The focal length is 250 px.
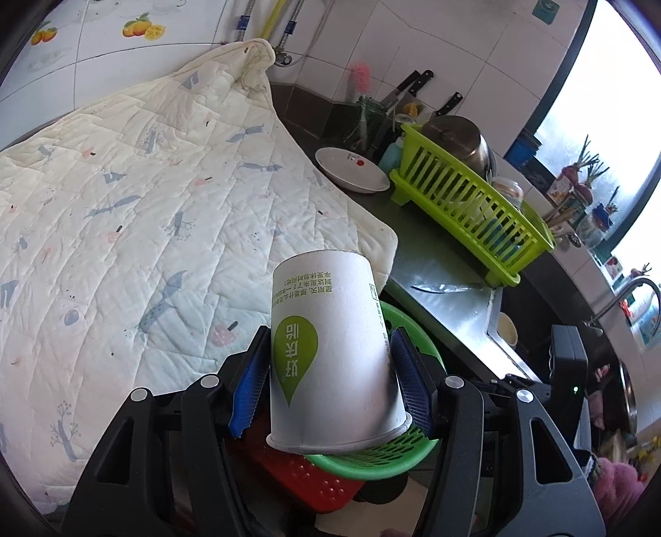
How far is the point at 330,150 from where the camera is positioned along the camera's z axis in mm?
582

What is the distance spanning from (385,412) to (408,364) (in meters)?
0.021

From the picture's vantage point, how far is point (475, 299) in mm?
461

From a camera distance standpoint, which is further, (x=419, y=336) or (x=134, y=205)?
(x=419, y=336)

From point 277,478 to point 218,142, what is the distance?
2.247 feet

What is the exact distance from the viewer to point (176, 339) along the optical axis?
21.5cm

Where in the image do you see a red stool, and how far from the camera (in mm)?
(315, 478), 381 mm

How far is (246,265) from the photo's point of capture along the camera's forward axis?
30.6cm

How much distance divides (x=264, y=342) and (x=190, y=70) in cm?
57.5

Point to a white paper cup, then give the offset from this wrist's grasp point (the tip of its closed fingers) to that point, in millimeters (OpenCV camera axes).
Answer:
[330, 350], offset (-1, -4, -39)

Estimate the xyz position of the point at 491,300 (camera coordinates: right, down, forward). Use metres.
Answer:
(0.353, 0.074, 0.484)

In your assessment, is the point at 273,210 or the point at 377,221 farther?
the point at 377,221

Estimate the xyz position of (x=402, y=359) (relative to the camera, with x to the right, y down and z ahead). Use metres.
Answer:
(0.028, 0.038, 0.096)

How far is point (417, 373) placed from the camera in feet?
0.262

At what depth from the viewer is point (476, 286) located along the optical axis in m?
0.491

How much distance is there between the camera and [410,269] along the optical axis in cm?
43.7

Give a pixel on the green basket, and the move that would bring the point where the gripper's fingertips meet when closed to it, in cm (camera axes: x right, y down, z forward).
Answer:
(372, 459), offset (5.6, 24.1, 15.5)

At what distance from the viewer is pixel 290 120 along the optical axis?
0.710m

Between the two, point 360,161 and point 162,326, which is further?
point 360,161

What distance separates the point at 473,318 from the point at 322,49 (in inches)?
31.58
